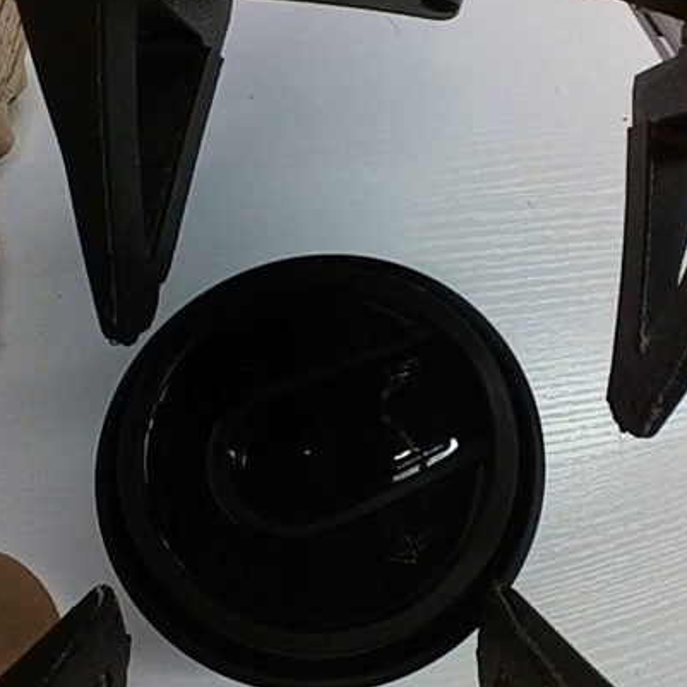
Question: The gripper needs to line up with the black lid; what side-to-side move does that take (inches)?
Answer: Right 0.1 inches.

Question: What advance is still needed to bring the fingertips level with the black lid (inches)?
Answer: Around 1.2 inches.

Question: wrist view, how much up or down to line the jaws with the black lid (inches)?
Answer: Up 0.5 inches.

